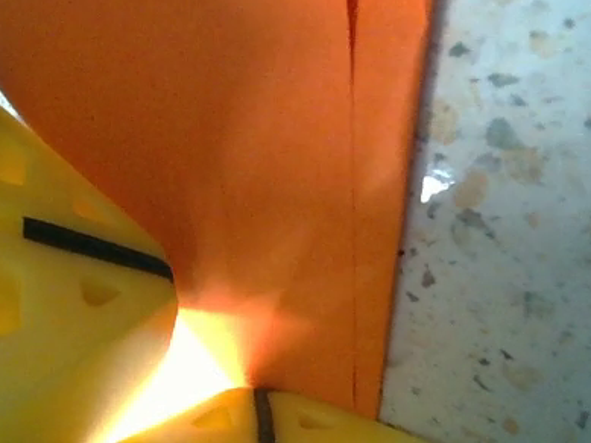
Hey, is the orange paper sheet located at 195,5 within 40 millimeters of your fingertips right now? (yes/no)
no
